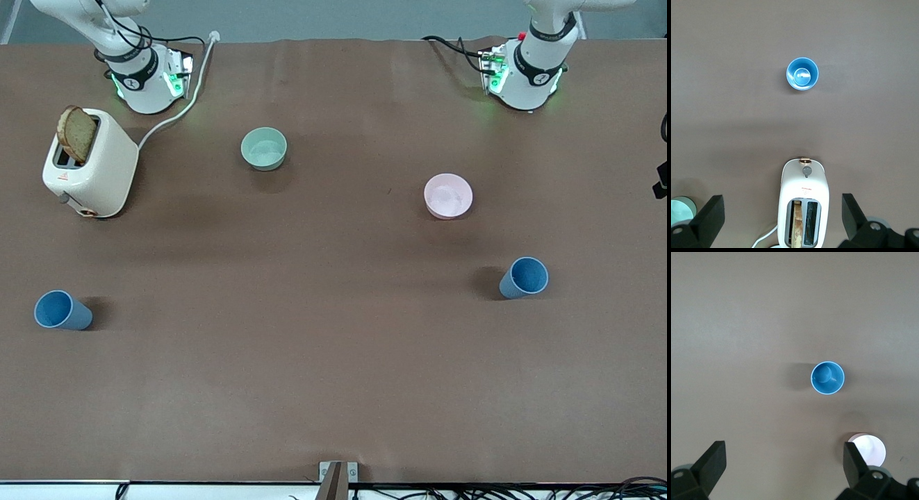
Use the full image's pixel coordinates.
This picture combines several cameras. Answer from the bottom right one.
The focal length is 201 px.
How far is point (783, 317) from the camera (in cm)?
58.1
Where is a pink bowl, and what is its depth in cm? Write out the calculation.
Position in the image: (869, 449)
Edge pixels: (858, 433), (883, 463)
Apparent size = sqrt((883 - 858)**2 + (463 - 433)**2) = 39 px
Real size ~ 12.2 cm
Distance from the camera = focal length * real size / apparent size = 201 * 12.2 / 39 = 62.9 cm
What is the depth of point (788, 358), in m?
0.596
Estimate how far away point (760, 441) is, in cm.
62.6
